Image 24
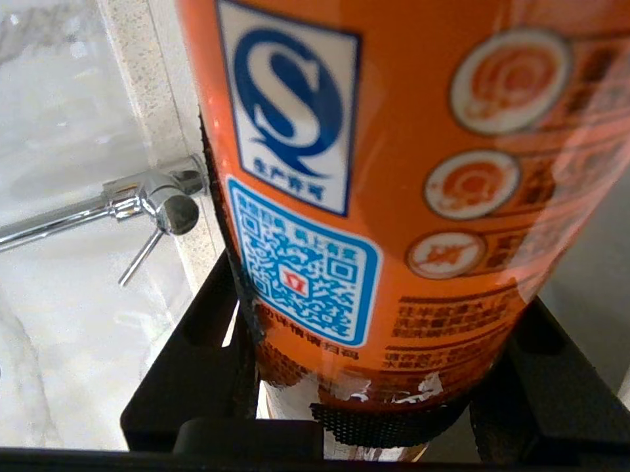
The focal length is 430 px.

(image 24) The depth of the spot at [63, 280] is 519 millimeters.
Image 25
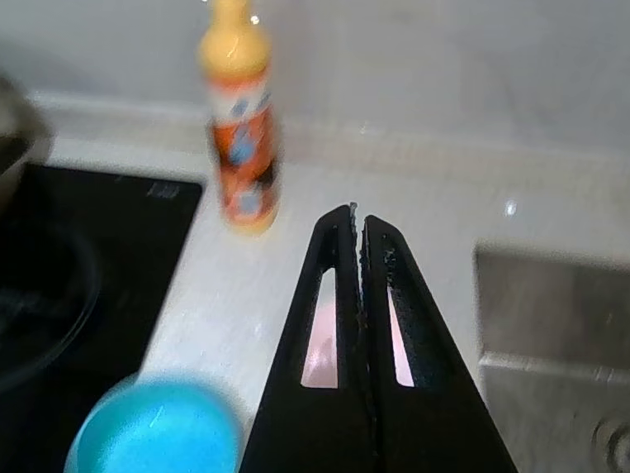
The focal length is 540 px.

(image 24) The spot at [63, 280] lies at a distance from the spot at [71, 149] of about 162 millimeters.
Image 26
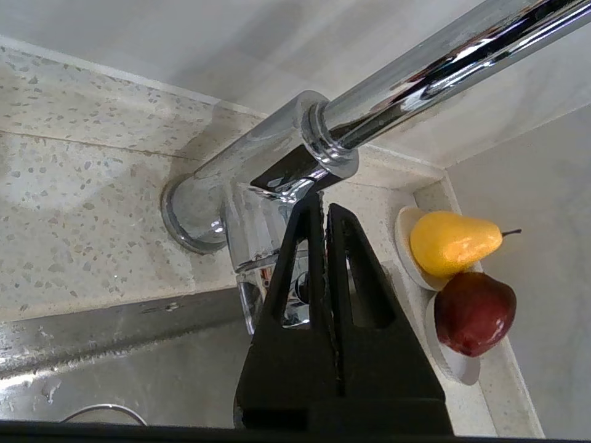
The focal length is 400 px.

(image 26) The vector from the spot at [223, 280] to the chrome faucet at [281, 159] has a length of 96 millimeters.
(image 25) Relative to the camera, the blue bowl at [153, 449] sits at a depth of 401 millimeters.
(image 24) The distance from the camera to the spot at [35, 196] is 469 millimeters.
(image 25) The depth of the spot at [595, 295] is 602 millimeters.
